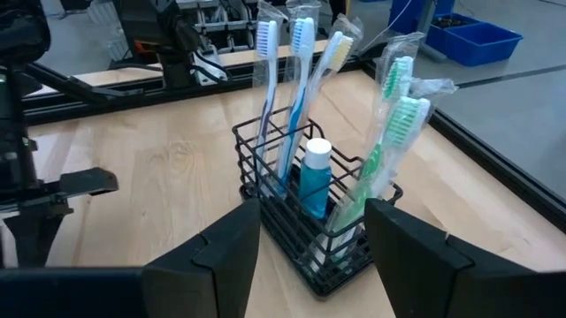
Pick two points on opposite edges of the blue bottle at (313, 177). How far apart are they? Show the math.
Real size ≈ 2.7 cm
Opposite edges: (301, 176), (330, 179)
Size in the image = √((330 - 301)² + (179 - 176)²) = 29 px
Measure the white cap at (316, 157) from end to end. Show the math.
Real size ≈ 2.8 cm
Opposite edges: (315, 169), (319, 138)
Size in the image = √((319 - 315)² + (169 - 138)²) = 31 px
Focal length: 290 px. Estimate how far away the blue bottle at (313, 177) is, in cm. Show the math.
Depth = focal length × real size / size in the image = 290 × 2.7 / 29 = 27.0 cm
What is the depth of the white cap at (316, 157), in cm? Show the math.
Depth = focal length × real size / size in the image = 290 × 2.8 / 31 = 26.2 cm
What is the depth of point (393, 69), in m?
0.190
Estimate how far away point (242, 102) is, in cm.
51.0
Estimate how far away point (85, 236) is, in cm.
30.6
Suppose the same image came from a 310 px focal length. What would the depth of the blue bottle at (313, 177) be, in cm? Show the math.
Depth = focal length × real size / size in the image = 310 × 2.7 / 29 = 28.9 cm
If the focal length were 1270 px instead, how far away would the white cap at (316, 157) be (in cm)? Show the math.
Depth = focal length × real size / size in the image = 1270 × 2.8 / 31 = 114.7 cm
